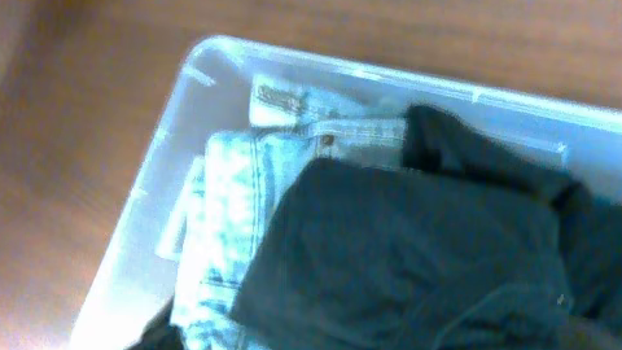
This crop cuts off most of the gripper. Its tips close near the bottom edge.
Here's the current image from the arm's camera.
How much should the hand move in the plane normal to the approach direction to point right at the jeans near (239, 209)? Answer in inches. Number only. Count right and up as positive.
(-3.3, -2.4)
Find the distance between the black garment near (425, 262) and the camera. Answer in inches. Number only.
9.1
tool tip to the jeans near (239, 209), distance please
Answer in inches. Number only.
8.6
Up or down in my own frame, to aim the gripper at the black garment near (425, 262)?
down
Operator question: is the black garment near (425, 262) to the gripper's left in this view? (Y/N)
N
